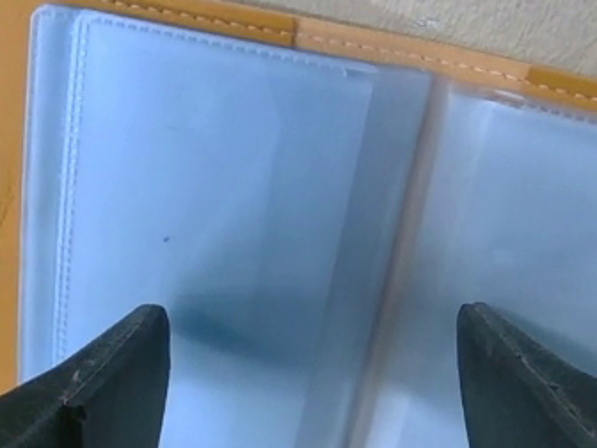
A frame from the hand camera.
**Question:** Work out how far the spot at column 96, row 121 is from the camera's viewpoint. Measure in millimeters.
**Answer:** 151

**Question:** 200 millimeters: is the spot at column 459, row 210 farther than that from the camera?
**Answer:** no

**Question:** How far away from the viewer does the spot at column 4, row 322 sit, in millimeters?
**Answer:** 193

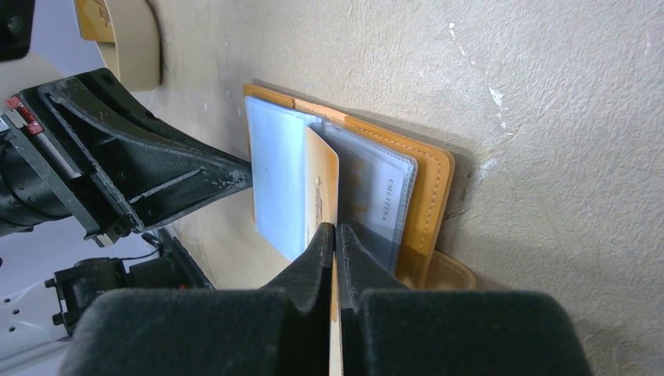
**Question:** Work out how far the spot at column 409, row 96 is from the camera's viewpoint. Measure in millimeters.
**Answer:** 130

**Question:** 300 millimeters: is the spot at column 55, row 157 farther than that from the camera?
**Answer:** no

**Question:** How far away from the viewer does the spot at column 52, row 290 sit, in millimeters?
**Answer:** 405

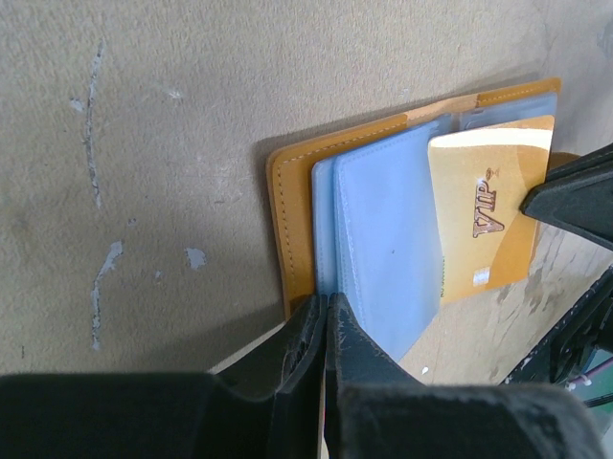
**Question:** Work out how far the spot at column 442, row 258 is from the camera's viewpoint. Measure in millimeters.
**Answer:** 174

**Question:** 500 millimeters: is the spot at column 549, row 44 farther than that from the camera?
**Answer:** no

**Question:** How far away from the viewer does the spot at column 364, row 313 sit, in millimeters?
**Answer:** 154

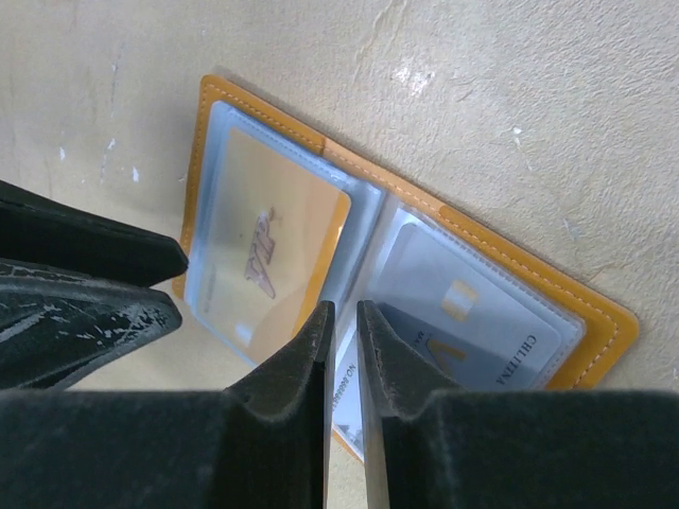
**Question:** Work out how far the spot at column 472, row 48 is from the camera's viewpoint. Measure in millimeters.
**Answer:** 116

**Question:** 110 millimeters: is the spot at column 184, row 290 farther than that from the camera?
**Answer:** yes

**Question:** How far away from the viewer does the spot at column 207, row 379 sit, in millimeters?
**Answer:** 231

